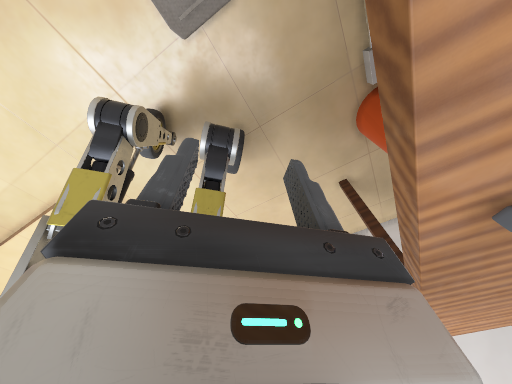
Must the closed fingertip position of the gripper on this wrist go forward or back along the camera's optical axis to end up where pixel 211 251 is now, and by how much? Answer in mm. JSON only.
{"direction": "back", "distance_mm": 95}

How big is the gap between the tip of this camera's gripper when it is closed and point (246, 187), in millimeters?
1010

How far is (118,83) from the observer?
2.572 feet

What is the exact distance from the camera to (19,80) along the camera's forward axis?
75.9cm

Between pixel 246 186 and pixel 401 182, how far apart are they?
956mm

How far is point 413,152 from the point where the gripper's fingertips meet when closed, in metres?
0.16

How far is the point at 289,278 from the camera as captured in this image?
0.05 metres

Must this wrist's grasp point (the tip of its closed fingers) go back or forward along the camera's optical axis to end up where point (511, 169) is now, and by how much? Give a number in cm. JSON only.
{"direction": "forward", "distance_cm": 4.0}

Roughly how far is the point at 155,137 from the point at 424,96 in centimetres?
61.3

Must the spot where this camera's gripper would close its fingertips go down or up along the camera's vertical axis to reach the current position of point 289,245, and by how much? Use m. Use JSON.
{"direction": "down", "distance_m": 0.043}

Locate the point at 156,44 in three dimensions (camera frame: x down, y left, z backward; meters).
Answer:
(-0.557, 0.376, -0.712)

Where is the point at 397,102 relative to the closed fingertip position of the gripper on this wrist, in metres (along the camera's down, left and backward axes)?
(-0.052, -0.131, -0.012)

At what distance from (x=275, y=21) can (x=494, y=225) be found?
2.746 feet

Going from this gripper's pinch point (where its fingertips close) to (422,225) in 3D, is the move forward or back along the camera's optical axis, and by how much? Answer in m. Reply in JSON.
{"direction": "forward", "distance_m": 0.089}

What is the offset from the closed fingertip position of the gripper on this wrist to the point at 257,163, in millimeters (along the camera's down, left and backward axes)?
(-135, -17, -907)

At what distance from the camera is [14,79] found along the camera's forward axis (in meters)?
0.76

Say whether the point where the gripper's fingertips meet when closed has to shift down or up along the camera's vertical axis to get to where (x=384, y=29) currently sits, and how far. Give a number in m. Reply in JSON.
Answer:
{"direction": "up", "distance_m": 0.093}

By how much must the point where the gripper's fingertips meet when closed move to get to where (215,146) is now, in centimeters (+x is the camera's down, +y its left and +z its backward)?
(-8.6, 9.0, -31.0)

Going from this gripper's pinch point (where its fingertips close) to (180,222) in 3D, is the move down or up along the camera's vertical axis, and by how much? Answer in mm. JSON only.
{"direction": "down", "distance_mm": 35}

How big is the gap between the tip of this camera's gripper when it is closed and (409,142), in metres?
0.15
